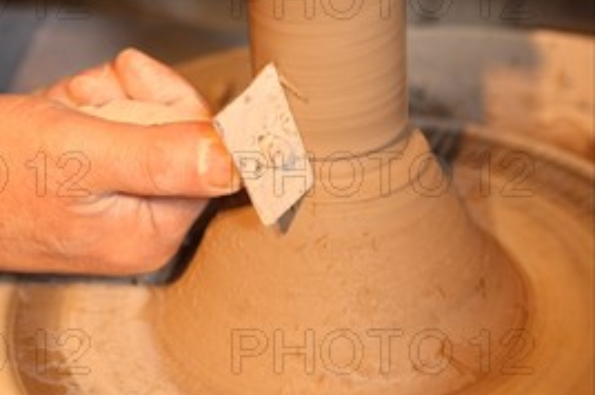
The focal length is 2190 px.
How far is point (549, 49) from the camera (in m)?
1.236
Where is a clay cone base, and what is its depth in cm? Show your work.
Location: (343, 296)
Edges: (165, 345), (502, 251)
Size in pixels = sqrt((502 - 165)**2 + (345 - 251)**2) = 350 px
Physical size ~ 15.8 cm
Depth = focal length * physical size / size in pixels = 2190 * 15.8 / 350 = 98.9 cm
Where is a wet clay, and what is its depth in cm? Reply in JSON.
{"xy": [340, 114], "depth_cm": 97.5}
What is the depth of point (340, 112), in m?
0.974
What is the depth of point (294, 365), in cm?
98.3
